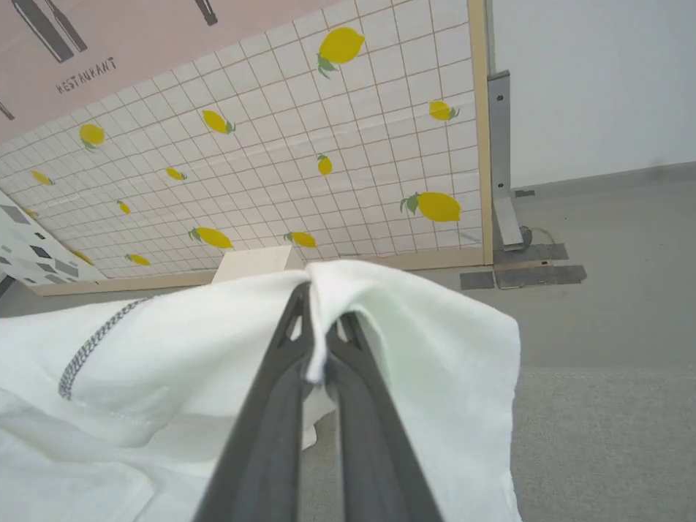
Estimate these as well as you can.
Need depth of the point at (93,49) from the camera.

about 23.8 inches

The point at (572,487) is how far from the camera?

about 11.6 inches

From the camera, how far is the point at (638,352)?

about 26.5 inches

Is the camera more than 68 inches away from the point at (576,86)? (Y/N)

N

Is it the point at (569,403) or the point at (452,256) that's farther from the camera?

the point at (452,256)

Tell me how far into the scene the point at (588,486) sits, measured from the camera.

about 11.5 inches

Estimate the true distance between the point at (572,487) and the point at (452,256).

about 24.5 inches

